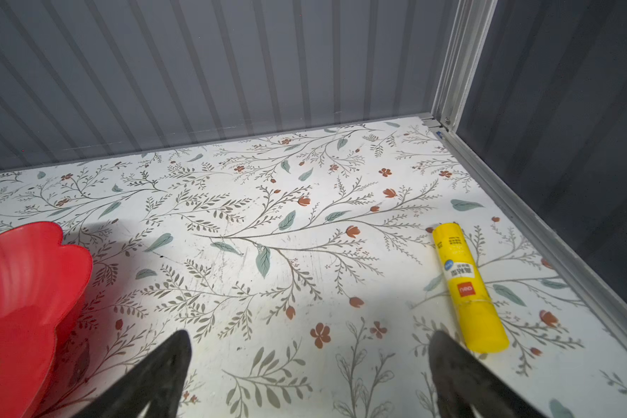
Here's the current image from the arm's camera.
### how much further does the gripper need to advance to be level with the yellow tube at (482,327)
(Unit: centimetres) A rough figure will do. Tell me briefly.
Around 5 centimeters forward.

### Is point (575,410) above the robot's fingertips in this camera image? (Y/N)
N.

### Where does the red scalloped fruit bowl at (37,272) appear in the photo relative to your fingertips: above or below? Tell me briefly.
In the photo, the red scalloped fruit bowl at (37,272) is above the fingertips.

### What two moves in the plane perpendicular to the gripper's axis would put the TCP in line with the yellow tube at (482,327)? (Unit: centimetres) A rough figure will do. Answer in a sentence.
Move the gripper 12 centimeters right and 5 centimeters down.

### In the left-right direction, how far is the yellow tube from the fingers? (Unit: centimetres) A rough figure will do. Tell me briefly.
12 centimeters right, roughly.

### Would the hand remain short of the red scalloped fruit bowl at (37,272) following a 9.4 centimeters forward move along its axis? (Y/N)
Y

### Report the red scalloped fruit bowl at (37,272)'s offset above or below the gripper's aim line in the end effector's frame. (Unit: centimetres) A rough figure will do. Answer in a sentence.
The gripper should go 7 centimeters down.

